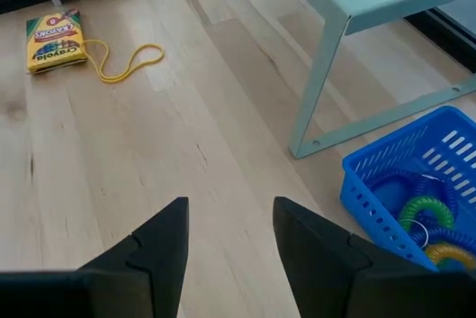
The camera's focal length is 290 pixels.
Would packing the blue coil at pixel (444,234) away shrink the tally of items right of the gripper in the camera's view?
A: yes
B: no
A: yes
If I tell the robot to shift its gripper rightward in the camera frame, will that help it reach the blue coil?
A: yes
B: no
A: yes
